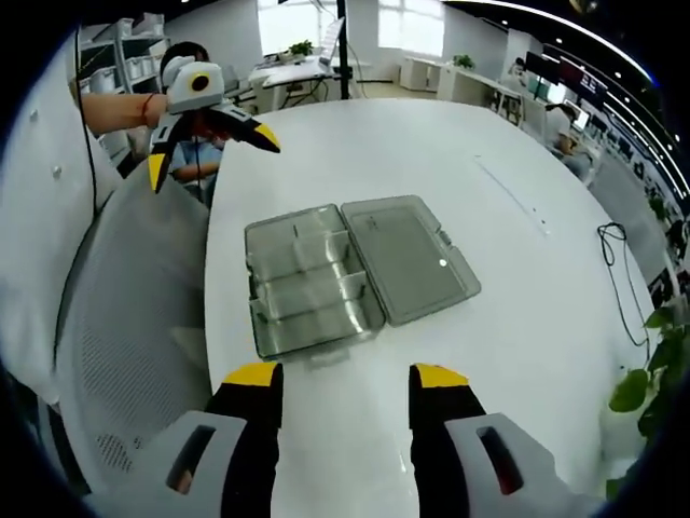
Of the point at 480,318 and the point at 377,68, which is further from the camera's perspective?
the point at 377,68

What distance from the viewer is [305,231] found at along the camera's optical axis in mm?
289

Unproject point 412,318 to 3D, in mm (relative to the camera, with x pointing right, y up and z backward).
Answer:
(61, -50, -197)

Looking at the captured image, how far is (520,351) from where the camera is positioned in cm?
20.2

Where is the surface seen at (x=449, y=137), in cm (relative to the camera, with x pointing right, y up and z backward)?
(27.9, 34.1, -50.3)

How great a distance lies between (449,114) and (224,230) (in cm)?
80.4

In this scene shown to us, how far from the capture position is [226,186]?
0.383 m

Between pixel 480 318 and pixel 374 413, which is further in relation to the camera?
pixel 480 318

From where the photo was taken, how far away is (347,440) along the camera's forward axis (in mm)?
166

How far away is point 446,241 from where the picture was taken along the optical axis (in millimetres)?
259

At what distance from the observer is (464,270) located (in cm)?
23.6

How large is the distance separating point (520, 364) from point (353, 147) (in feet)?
1.602

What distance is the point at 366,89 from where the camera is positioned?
3302 mm

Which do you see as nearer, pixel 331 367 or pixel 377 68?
pixel 331 367

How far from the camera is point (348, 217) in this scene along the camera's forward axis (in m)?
0.277

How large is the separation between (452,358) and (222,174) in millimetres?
518

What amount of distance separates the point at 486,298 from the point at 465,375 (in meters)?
0.102

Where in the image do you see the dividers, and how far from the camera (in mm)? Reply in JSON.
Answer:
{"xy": [303, 273], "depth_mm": 269}
